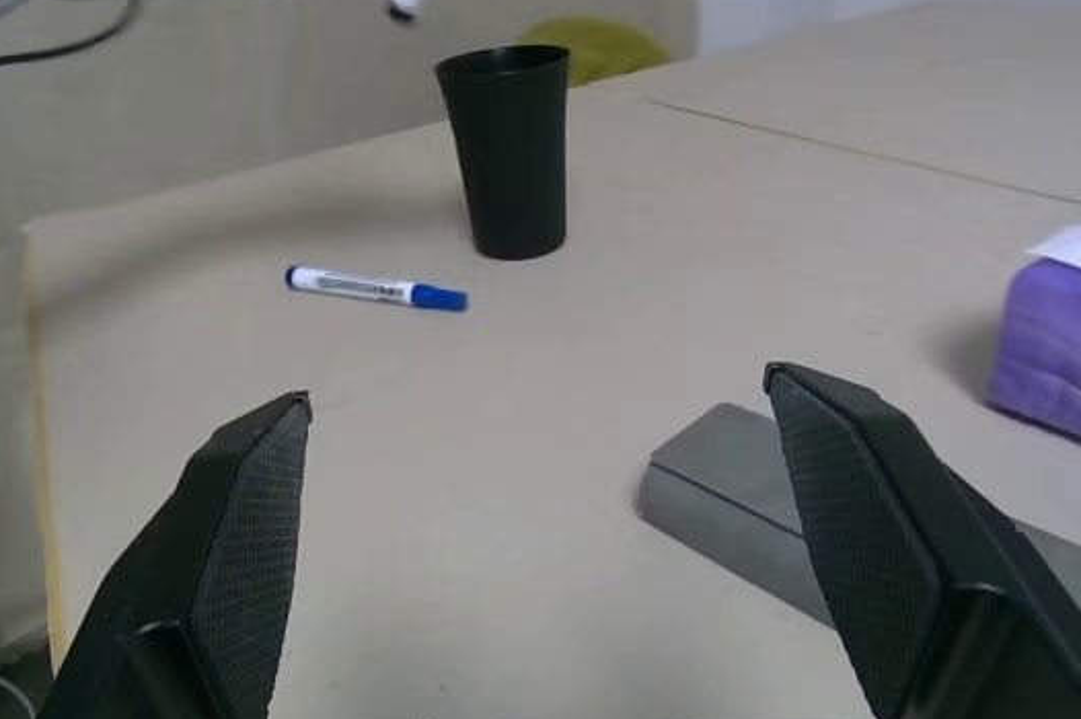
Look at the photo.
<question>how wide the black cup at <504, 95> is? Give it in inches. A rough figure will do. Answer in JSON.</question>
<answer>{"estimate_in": 3}</answer>
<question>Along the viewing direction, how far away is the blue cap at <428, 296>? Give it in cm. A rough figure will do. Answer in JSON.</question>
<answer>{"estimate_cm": 49}</answer>
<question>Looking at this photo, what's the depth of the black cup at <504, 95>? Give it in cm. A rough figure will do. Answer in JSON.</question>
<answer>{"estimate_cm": 48}</answer>
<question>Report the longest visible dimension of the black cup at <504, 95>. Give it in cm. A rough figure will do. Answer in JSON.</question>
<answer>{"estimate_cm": 13}</answer>
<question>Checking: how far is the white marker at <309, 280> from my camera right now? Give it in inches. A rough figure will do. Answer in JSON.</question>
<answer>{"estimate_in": 21}</answer>
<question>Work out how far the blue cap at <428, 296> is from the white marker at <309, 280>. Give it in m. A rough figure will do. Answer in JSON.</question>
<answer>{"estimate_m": 0.09}</answer>
